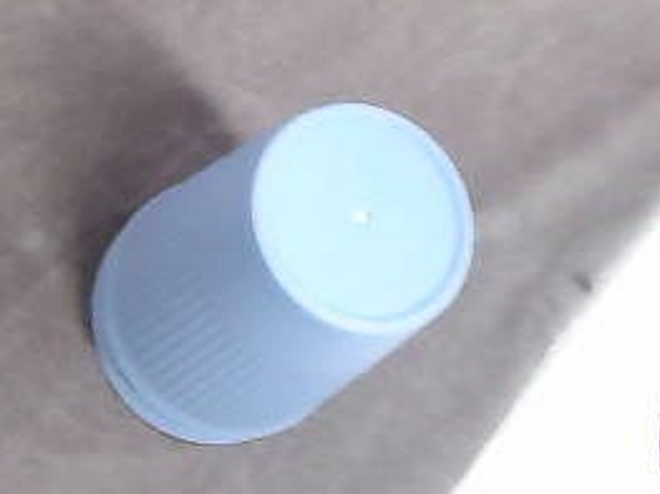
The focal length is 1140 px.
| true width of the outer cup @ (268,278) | 65mm |
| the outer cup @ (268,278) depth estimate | 261mm |
